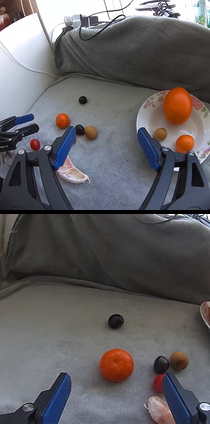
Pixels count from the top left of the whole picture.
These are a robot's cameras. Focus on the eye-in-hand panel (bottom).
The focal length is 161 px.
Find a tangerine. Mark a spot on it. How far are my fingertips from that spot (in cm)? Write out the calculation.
Where the fingertips would meet: pixel (116, 374), depth ≈ 13.1 cm
Tangerine: pixel (116, 365), depth ≈ 18.0 cm
Ahead = object depth − fingertip depth = 18.0 − 13.1 = 4.9 cm
Right of the fingertips ≈ 0.0 cm
Down from the fingertips ≈ 0.2 cm
Straight-line distance = √(ahead² + right² + down²) = √(4.9² + 0.0² + 0.2²) = 4.9 cm
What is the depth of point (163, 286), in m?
0.340
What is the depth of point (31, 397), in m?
0.151
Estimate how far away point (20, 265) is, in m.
0.261
